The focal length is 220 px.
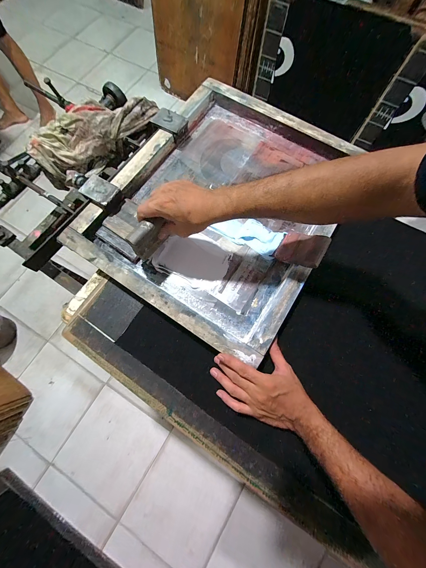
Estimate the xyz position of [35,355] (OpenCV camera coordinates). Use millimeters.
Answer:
(-948, 379, 1152)

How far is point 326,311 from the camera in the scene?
57.8 cm

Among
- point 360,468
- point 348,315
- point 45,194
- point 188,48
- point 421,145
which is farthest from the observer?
point 188,48

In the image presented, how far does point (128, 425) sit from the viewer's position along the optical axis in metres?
1.046

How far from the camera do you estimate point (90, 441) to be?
1035 mm

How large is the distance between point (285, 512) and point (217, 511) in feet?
3.165

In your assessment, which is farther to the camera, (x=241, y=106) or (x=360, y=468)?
(x=241, y=106)

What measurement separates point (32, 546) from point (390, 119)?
8.647ft

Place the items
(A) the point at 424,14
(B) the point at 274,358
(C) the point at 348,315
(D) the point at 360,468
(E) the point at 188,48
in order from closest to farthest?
(D) the point at 360,468
(B) the point at 274,358
(C) the point at 348,315
(A) the point at 424,14
(E) the point at 188,48

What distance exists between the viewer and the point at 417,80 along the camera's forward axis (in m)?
1.026

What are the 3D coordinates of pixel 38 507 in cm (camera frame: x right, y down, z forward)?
(-76.8, 98.3, 95.0)

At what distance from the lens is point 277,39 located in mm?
1184

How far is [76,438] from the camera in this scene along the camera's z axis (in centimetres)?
103.7

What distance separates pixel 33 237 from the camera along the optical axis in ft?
1.697

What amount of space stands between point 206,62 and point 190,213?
1842mm

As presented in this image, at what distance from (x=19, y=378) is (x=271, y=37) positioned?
2.281m

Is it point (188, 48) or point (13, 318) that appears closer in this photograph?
point (13, 318)

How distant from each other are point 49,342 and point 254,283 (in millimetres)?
1223

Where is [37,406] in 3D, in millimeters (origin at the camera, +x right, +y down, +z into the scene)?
(-872, 608, 1073)

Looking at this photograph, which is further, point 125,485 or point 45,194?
point 125,485

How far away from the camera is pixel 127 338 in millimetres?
426

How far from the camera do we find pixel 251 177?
532 mm

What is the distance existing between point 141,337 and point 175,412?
0.490 feet
